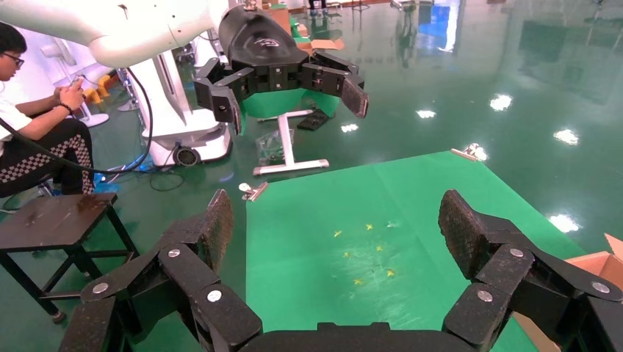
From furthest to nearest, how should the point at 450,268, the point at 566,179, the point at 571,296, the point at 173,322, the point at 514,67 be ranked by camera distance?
the point at 514,67 → the point at 566,179 → the point at 173,322 → the point at 450,268 → the point at 571,296

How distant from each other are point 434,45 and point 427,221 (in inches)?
121.89

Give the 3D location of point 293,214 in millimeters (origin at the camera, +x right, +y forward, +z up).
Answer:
(-43, 688, -75)

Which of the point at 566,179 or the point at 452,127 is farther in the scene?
the point at 452,127

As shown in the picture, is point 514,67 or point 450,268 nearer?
point 450,268

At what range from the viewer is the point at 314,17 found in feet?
13.710

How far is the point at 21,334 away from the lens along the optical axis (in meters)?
1.216

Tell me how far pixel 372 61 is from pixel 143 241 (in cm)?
245.1

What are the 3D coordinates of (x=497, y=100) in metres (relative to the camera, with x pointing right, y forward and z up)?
(1.290, 2.238, 0.560)

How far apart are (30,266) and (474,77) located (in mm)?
3105

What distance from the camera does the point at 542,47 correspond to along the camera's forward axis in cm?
285.5

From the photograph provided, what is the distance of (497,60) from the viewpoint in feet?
9.062

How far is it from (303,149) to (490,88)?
1.514 m

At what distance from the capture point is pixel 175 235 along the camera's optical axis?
0.109 metres

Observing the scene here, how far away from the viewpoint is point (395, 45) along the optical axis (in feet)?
10.888

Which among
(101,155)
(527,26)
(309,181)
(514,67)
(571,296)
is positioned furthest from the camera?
(527,26)

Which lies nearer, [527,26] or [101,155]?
[101,155]

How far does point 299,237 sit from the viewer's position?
62.7cm

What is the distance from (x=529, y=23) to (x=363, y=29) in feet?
5.781

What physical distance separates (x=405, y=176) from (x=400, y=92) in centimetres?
184.2

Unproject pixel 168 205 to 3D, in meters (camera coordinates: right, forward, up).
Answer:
(-0.789, 1.737, -0.143)

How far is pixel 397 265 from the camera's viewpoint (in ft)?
1.828

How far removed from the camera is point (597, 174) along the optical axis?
1.554 metres
